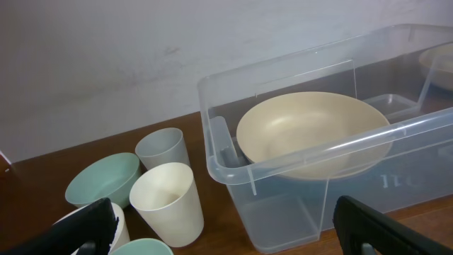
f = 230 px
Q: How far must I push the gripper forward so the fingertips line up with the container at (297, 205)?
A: 9.3 cm ahead.
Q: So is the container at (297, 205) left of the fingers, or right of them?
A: From what I can see, right.
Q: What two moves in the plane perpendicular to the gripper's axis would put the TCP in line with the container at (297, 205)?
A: Shift 6.8 cm to the right and 9.0 cm down.
